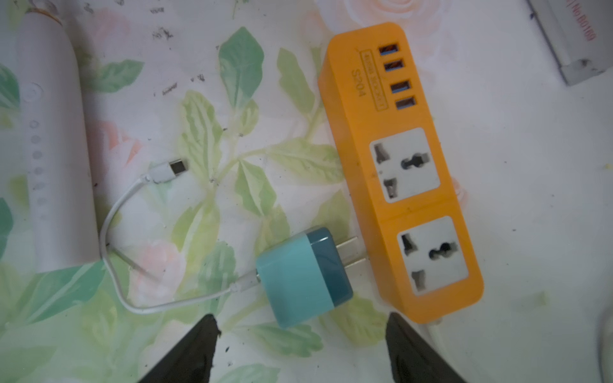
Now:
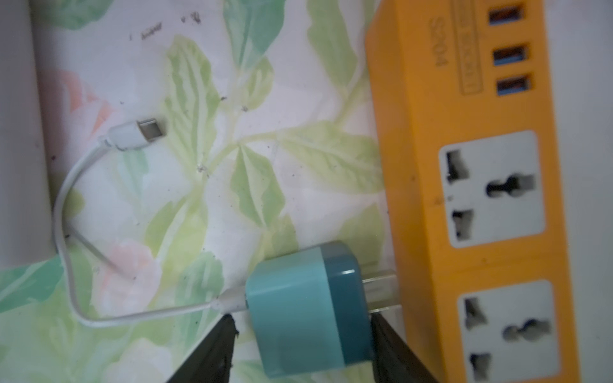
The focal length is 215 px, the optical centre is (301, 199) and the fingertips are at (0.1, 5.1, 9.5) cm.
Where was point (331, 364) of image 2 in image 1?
[325, 308]
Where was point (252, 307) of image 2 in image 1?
[262, 279]
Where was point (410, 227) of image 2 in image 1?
[363, 199]
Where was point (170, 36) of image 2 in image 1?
[183, 91]
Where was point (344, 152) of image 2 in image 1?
[314, 157]
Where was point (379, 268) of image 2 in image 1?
[349, 236]
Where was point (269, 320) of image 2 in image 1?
[276, 286]
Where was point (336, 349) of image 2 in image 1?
[327, 297]
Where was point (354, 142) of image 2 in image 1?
[320, 150]
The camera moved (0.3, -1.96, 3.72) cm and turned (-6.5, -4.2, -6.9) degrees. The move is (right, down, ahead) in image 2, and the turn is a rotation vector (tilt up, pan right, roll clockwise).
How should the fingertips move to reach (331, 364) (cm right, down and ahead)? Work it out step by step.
In image 1: (325, 308)
Lens distortion: small
Without the rotation = (325, 308) rotated by (6.5, 4.2, 6.9) degrees = (328, 283)
Shift in y = 283 − 364 = -81 px
Pixels from centre = 283 − 199 = 84 px
Depth = (focal length × move down − pixels from centre × move ahead) ÷ shift = (215 × (-1.96) − 84 × 3.72) ÷ (-81) = (-421.4 − 312.48) ÷ (-81) = -733.88 ÷ (-81) = 9.1 cm
Right of the camera ≈ 1.3 cm
Down from the camera ≈ 6.5 cm
From the fingertips = (right, down, depth) − fingertips = (1.3, 6.5, 9.1) − (0.1, 5.1, 9.5) = (1.2, 1.4, -0.4) cm
Is that point where the fingertips would close? maybe
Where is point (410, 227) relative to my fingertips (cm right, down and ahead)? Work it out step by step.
In image 1: (363, 199)
Lens distortion: small
Without the rotation = (363, 199) rotated by (6.5, 4.2, 6.9) degrees = (382, 183)
Shift in y = 183 − 227 = -44 px
Pixels from centre = 183 − 199 = -16 px
Depth = (focal length × move down − pixels from centre × move ahead) ÷ shift = (215 × (-1.96) − (-16) × 3.72) ÷ (-44) = (-421.4 − (-59.52)) ÷ (-44) = -361.88 ÷ (-44) = 8.2 cm
Right of the camera = (x − centre x) × depth ÷ focal length = (410 − 301) × 8.2 ÷ 215 = 4.2 cm
Down from the camera = (y − centre y) × depth ÷ focal length = (227 − 199) × 8.2 ÷ 215 = 1.1 cm
From the fingertips = (right, down, depth) − fingertips = (4.2, 1.1, 8.2) − (0.1, 5.1, 9.5) = (4.1, -4.0, -1.3) cm
Is that point where the fingertips would close? no
